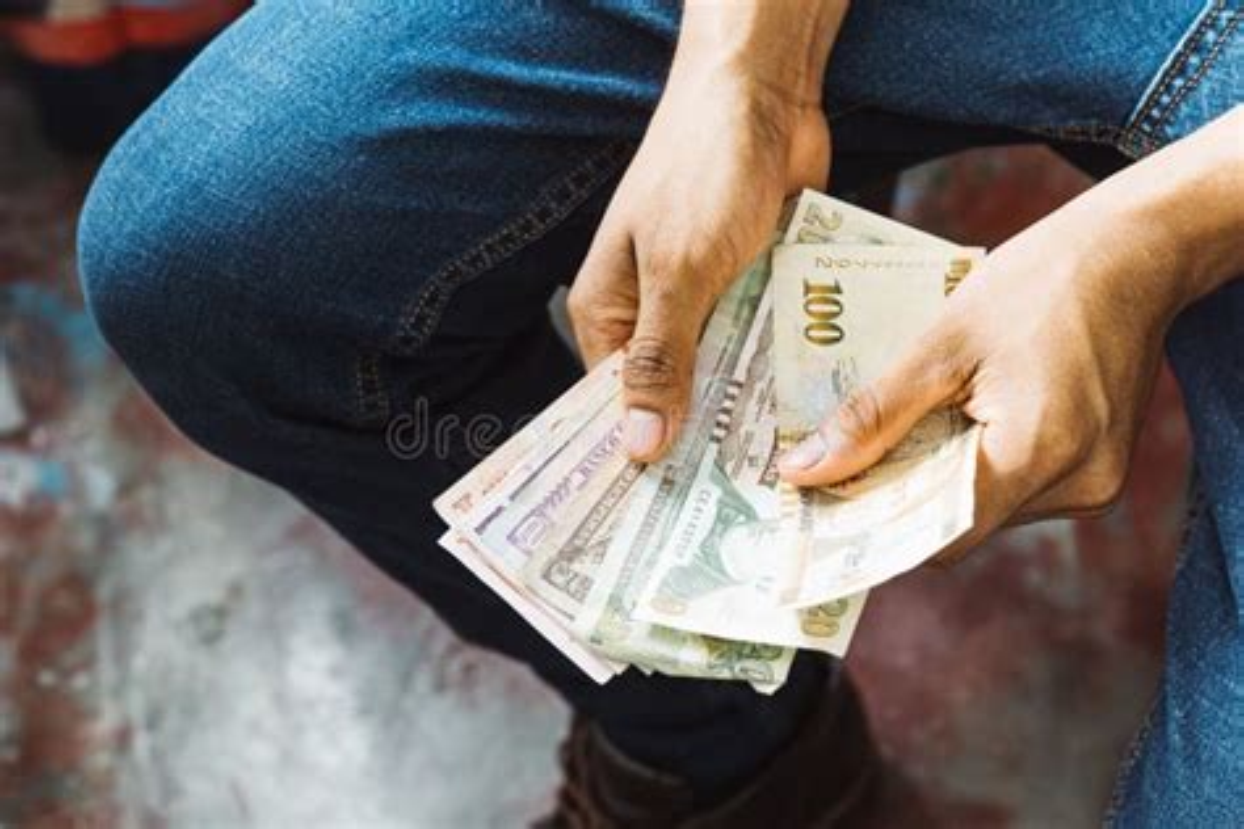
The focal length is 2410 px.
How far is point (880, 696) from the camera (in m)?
1.03
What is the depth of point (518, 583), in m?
0.77
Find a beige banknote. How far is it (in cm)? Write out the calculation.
Position in the image: (746, 491)
Opposite edges: (715, 633), (830, 198)
Apparent size = sqrt((830 - 715)^2 + (633 - 198)^2) = 450 px
Physical size ≈ 14.3 cm
Distance from the camera = focal length * physical size / apparent size = 2410 * 14.3 / 450 = 76.6 cm
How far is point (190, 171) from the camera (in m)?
0.79
